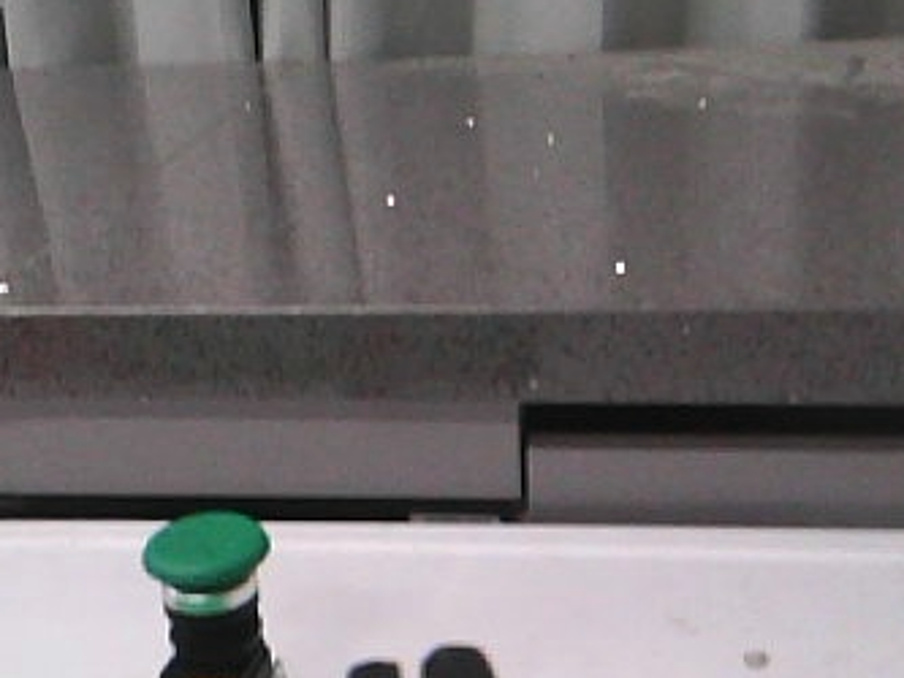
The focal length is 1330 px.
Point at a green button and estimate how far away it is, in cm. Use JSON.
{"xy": [204, 551], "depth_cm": 39.9}
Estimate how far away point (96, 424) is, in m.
0.576
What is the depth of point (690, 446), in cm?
54.9
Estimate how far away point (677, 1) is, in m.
1.198
